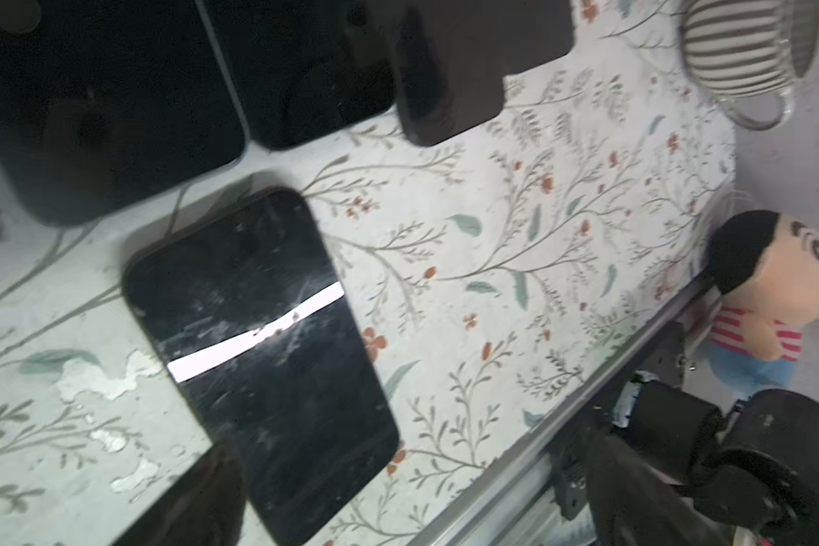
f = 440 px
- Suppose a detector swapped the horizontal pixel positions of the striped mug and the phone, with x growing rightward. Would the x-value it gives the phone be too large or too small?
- too large
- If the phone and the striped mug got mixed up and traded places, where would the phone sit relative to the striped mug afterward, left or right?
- right
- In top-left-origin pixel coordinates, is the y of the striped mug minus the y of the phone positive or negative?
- negative
